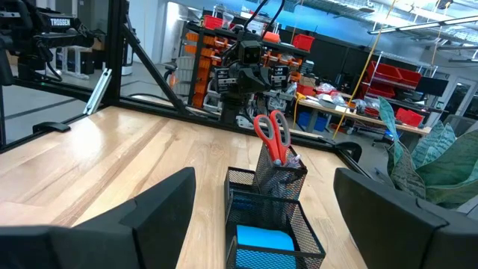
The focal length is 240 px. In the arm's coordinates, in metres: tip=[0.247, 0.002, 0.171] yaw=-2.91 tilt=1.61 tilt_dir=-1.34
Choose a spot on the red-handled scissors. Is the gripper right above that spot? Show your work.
Red-handled scissors: at (278, 143)
Spot straight below the gripper: below the picture
Gap right in the picture ≈ 0.071 m
Gap up in the picture ≈ 0.273 m
Picture right, in the arm's axes = (cos(yaw), sin(yaw)) = (cos(-2.91), sin(-2.91)) = (-0.973, -0.230)
Picture up, in the arm's axes = (-sin(yaw), cos(yaw)) = (0.230, -0.973)
Move = gap right · picture right + gap up · picture up = 0.071 · (-0.973, -0.230) + 0.273 · (0.230, -0.973) = (-0.006, -0.282) m
Target = tip + move = (0.247, 0.002) + (-0.006, -0.282) = (0.241, -0.280) m
Length of the move = √((-0.006)² + (-0.282)²) = 0.282 m
Lined up (within 0.02 m)? 0.282 ≥ 0.02, so no
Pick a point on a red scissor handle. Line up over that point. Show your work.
Red scissor handle: at (276, 113)
Spot straight below the gripper: below the picture
Gap right in the picture ≈ 0.062 m
Gap up in the picture ≈ 0.310 m
Picture right, in the arm's axes = (cos(yaw), sin(yaw)) = (cos(-2.91), sin(-2.91)) = (-0.973, -0.230)
Picture up, in the arm's axes = (-sin(yaw), cos(yaw)) = (0.230, -0.973)
Move = gap right · picture right + gap up · picture up = 0.062 · (-0.973, -0.230) + 0.310 · (0.230, -0.973) = (0.011, -0.316) m
Target = tip + move = (0.247, 0.002) + (0.011, -0.316) = (0.258, -0.314) m
Length of the move = √(0.011² + (-0.316)²) = 0.316 m
Lined up to begin with (within 0.02 m)? 0.316 ≥ 0.02, so no
